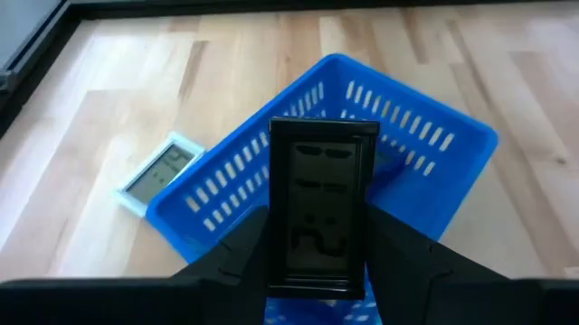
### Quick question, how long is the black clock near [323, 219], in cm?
6 centimeters.

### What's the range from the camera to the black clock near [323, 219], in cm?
Maybe 9 centimeters.

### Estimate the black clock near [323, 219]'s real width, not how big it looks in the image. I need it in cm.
I'd estimate 3 centimeters.

